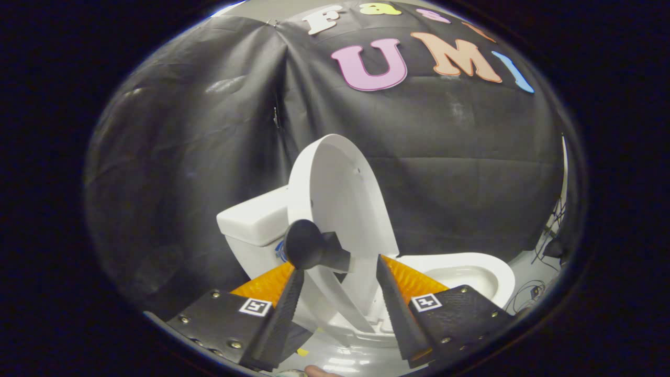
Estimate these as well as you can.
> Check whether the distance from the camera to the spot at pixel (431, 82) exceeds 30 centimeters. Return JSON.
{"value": true}
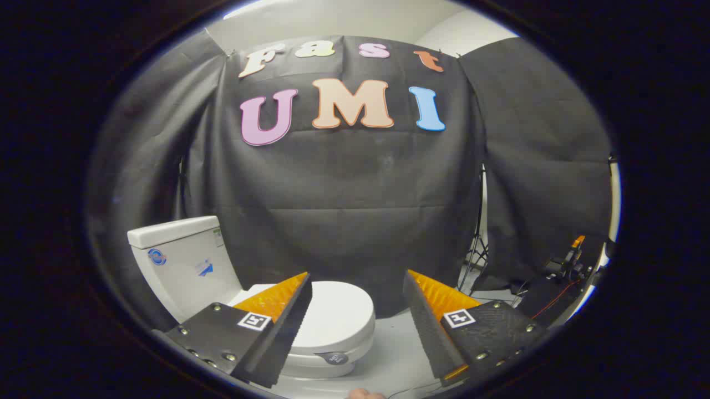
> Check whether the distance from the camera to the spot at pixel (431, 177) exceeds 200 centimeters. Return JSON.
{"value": false}
